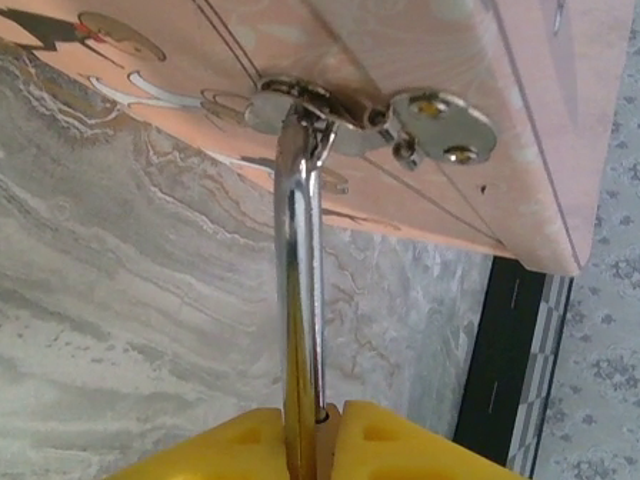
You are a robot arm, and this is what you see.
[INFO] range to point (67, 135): 11cm
